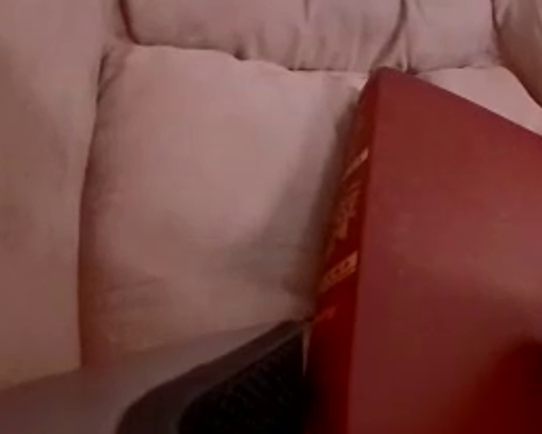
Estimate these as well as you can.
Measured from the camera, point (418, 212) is 11.5 cm away.
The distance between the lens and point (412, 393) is 8.8 cm.
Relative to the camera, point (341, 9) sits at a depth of 22.1 cm.
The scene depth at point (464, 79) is 23.4 cm.
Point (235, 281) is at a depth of 12.5 cm.
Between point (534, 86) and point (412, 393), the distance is 29.6 cm.
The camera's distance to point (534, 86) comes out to 20.6 cm.
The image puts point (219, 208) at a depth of 13.6 cm.
